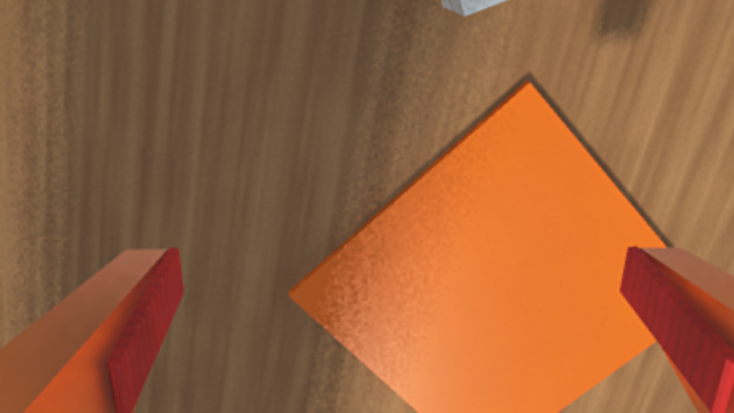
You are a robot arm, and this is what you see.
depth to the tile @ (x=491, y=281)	16.8 cm.
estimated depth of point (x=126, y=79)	15.0 cm.
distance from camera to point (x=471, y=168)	15.8 cm.
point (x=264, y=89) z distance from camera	15.2 cm.
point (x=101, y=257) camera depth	16.4 cm.
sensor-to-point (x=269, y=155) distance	15.7 cm.
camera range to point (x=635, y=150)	16.1 cm.
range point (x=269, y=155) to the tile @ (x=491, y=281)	6.2 cm.
